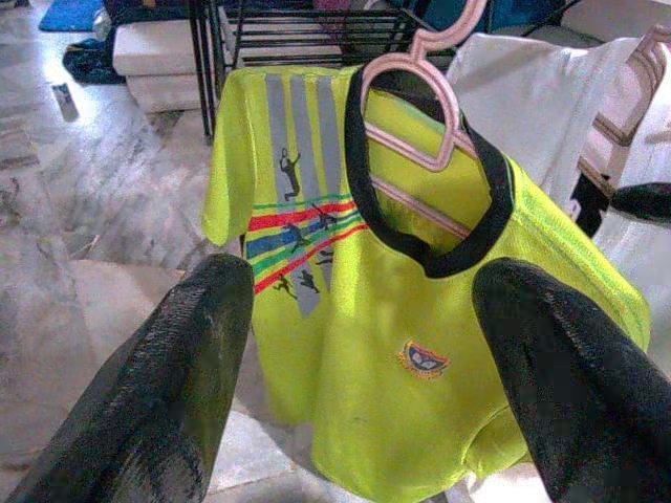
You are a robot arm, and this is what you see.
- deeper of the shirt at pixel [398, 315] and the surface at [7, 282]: the surface at [7, 282]
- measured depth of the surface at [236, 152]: 396 millimetres
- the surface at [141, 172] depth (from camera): 1364 millimetres
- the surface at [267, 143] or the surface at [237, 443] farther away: the surface at [237, 443]
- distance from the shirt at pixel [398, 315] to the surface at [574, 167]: 214 millimetres
